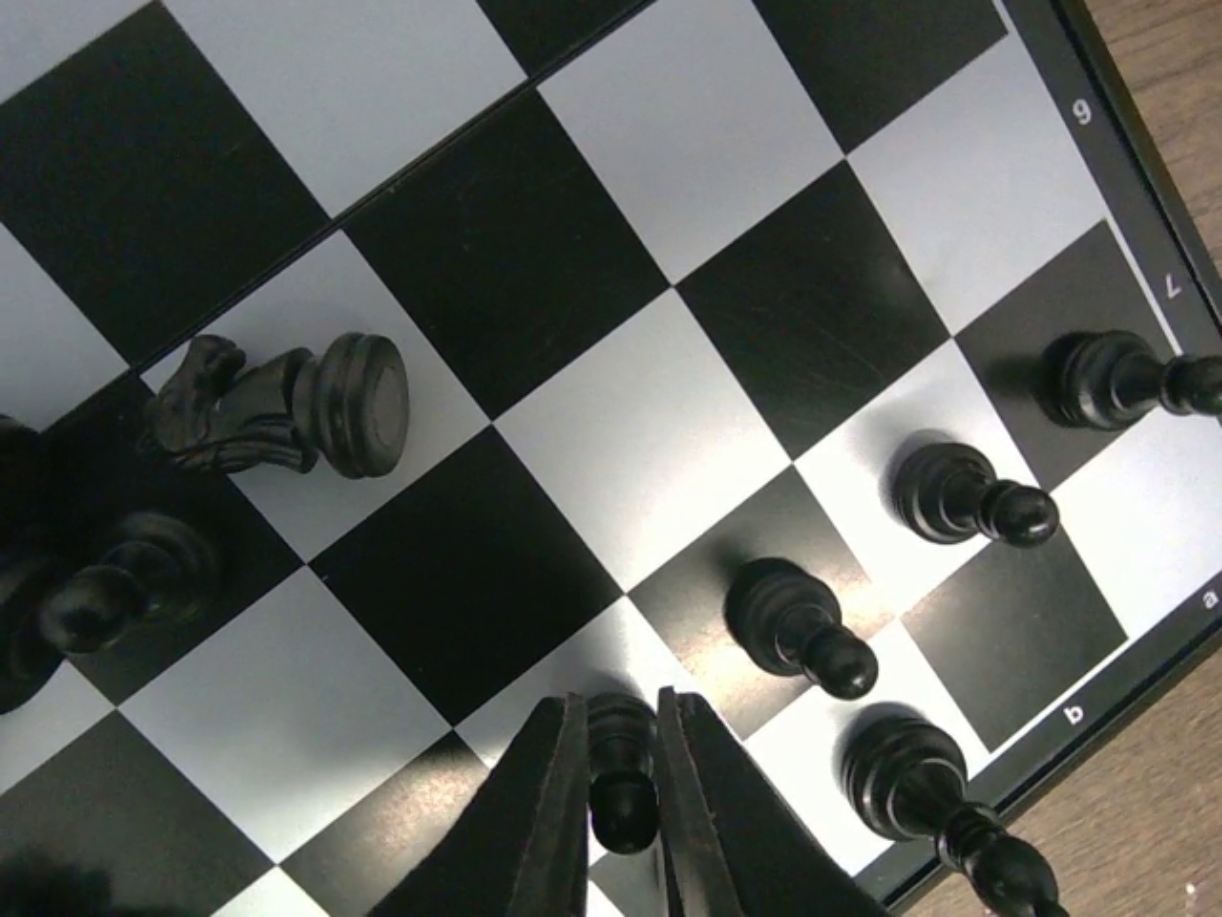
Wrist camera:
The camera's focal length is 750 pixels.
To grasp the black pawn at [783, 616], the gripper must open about 15 millimeters.
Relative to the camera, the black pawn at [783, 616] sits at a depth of 106 millimeters.
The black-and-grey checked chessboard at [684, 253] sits 104 millimeters from the camera.
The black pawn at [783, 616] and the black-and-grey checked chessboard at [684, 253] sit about 53 millimeters from each other.
